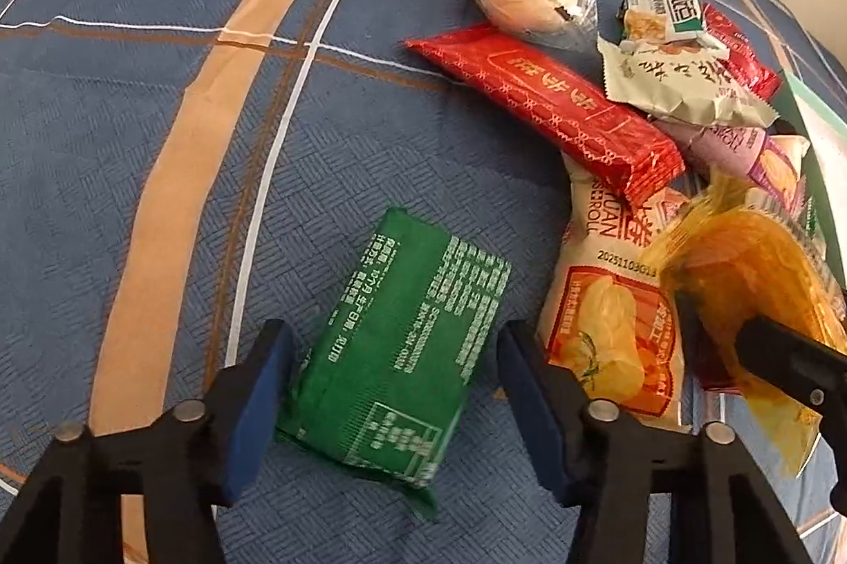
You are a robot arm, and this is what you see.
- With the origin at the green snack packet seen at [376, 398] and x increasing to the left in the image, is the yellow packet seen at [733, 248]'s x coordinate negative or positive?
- Negative
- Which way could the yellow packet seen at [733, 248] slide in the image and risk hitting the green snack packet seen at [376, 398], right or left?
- Left
